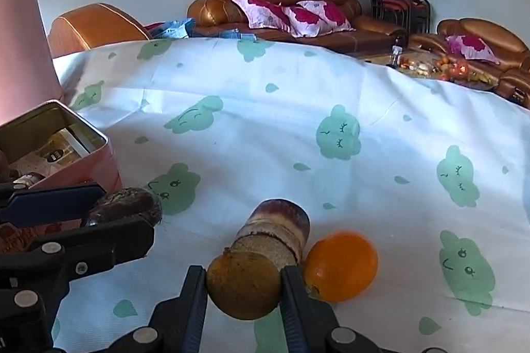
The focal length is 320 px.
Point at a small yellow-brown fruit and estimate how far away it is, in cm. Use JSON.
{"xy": [243, 284], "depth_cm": 10.5}
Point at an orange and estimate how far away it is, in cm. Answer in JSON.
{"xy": [340, 265], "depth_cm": 14.8}
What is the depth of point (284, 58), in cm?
31.7
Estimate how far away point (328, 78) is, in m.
0.298
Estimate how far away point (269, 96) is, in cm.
31.7
